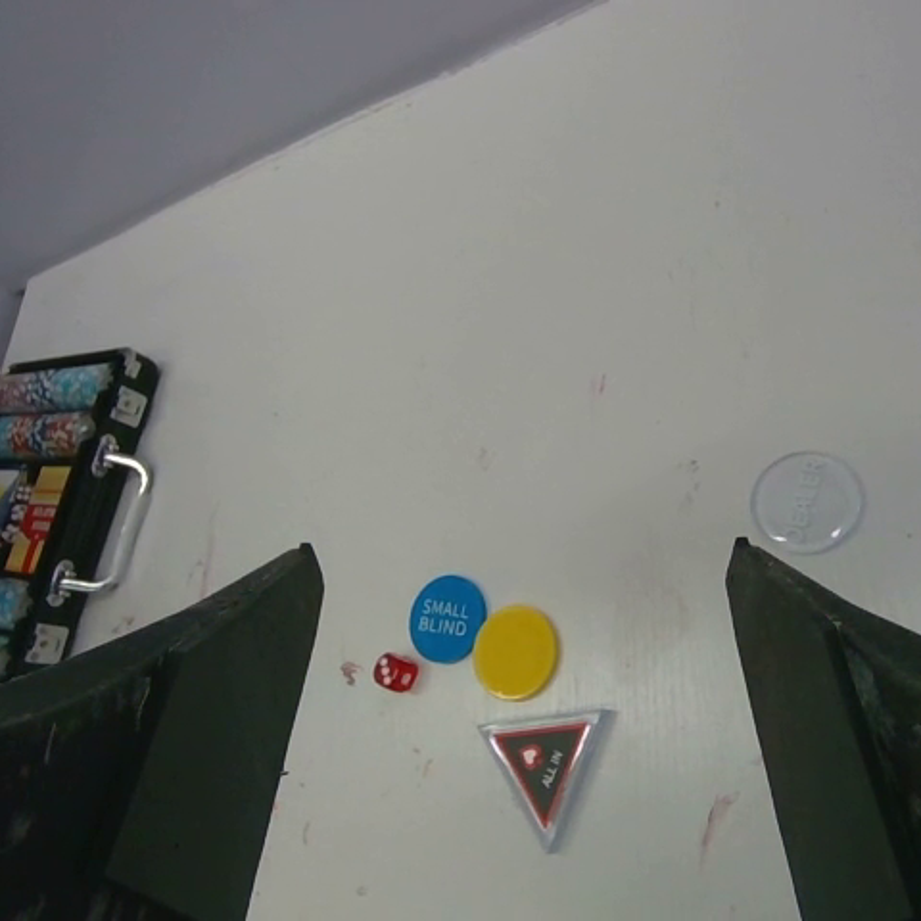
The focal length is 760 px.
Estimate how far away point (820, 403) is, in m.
0.37
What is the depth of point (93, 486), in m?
0.60
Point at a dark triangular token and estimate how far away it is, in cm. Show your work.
Location: (542, 756)
Edges: (544, 719), (558, 831)
Span in the image = sqrt((558 - 544)^2 + (831 - 719)^2) = 113 px
Real span ≈ 5.2 cm
Depth = focal length * real span / span in the image = 760 * 5.2 / 113 = 35.0 cm
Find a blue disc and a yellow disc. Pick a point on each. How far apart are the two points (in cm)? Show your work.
Blue disc: at (448, 609), depth ≈ 43.0 cm
Yellow disc: at (517, 641), depth ≈ 40.3 cm
Difference in the image plane ≈ 4.3 cm
Depth difference = 43.0 - 40.3 = 2.7 cm
Total distance = sqrt(difference in the image plane^2 + depth difference^2) = sqrt(4.3^2 + 2.7^2) = 5.1 cm
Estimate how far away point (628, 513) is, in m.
0.40
